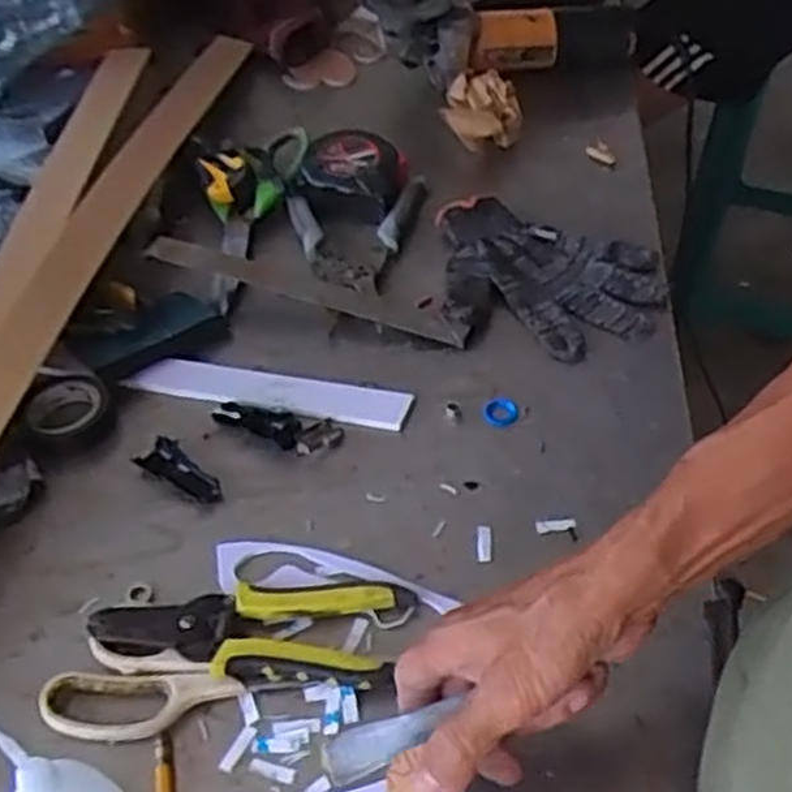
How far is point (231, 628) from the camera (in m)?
0.526
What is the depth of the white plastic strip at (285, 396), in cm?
66.7
